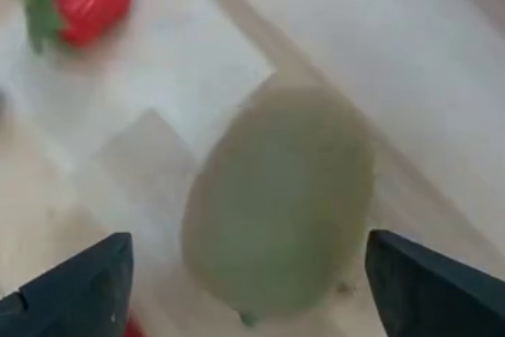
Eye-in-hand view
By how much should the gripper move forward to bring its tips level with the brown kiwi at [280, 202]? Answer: Approx. 4.7 cm.
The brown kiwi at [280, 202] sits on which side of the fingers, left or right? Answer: Right.
